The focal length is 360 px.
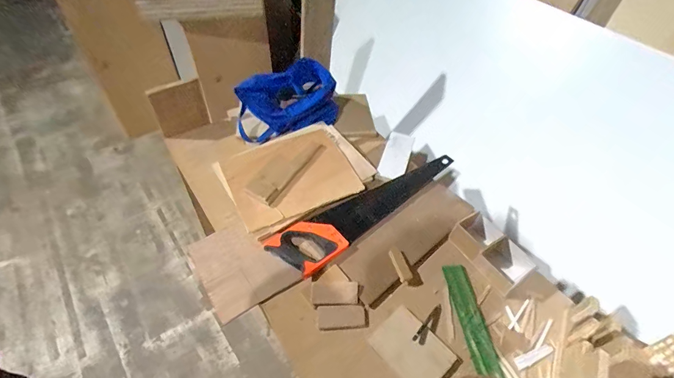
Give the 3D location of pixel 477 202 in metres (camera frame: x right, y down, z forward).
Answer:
(0.450, 0.044, 1.140)

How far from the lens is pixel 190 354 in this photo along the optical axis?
1.298 metres

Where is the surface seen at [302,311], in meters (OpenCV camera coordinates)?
(-0.065, 0.232, 0.671)

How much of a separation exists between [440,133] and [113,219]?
4.559 ft

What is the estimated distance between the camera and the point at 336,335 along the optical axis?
651 millimetres

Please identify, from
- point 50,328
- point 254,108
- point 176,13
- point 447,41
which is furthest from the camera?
point 50,328

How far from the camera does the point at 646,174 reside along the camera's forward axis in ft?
3.072

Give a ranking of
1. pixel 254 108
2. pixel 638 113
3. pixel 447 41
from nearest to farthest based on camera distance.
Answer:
pixel 254 108, pixel 638 113, pixel 447 41

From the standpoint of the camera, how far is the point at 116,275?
1.434m

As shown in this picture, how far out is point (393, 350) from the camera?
62.8 centimetres

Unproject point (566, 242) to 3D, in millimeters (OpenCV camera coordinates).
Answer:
(676, 157, 1044)

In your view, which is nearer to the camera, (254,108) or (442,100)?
(254,108)

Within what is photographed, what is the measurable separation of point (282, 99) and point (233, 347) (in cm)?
96.8

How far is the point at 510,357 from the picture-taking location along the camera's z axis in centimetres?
63.7

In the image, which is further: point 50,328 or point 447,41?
point 50,328

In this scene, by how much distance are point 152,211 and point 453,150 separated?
1281 mm

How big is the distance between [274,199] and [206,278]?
20.6cm

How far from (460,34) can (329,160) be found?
676mm

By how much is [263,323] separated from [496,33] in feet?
4.250

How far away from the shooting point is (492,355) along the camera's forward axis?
640mm

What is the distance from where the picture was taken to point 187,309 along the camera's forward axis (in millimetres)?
1379

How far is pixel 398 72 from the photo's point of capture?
124.6cm

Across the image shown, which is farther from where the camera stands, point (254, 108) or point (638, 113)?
point (638, 113)
